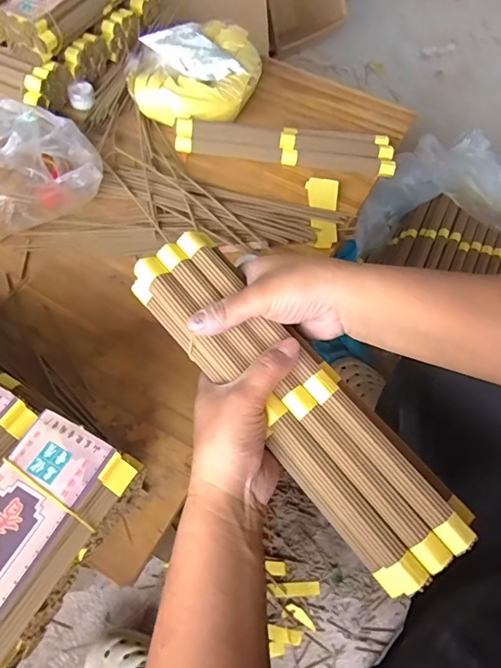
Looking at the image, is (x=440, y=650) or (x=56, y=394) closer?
(x=440, y=650)

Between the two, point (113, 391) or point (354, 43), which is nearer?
point (113, 391)

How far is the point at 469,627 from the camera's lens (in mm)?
313

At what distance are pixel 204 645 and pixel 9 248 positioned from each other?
48.1 cm

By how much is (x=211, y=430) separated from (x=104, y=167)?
1.452ft

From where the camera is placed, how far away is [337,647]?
723 millimetres

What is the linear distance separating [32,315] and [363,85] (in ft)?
4.71

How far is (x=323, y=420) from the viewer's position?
13.44 inches

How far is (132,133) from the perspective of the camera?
2.160 ft

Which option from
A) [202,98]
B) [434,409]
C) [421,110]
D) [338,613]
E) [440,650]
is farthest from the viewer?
[421,110]

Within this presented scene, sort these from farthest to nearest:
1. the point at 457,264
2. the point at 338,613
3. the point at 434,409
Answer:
the point at 457,264 > the point at 338,613 > the point at 434,409

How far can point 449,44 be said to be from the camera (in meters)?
1.65

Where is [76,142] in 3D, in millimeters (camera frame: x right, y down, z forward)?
(-231, -254, 601)

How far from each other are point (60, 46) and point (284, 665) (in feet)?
3.20

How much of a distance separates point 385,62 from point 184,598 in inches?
69.12

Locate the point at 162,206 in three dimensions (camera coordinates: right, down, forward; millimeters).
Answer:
(-114, -163, 581)

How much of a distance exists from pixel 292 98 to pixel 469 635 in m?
0.73

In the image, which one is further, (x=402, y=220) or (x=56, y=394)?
(x=402, y=220)

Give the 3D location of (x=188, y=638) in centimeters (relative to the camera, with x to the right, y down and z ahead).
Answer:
(-3.7, 17.9, 26.6)

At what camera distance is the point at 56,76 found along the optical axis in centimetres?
65.5

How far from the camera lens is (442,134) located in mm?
1421

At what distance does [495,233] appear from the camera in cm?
93.1

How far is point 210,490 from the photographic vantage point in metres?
0.31
